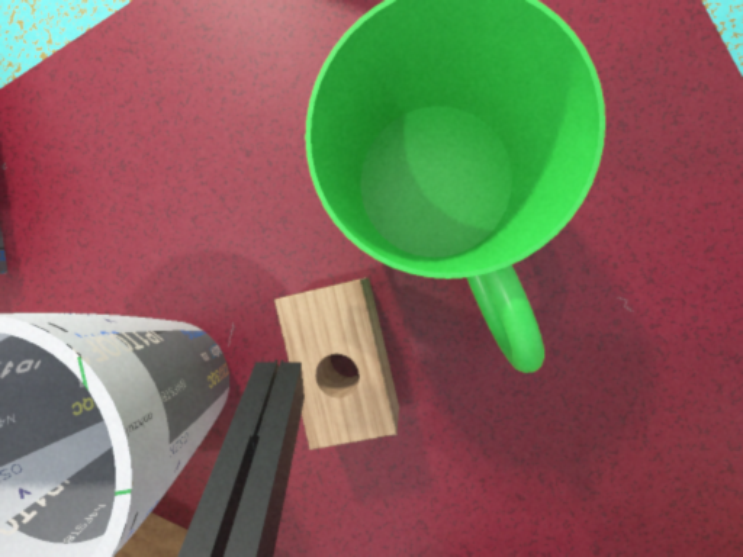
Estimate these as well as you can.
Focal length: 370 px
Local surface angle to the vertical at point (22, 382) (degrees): 10
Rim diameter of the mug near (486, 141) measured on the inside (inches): 3
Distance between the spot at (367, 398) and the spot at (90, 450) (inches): 5
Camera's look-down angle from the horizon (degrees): 83
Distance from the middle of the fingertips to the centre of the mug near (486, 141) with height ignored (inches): 3
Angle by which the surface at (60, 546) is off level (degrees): 83
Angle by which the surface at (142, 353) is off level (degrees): 82
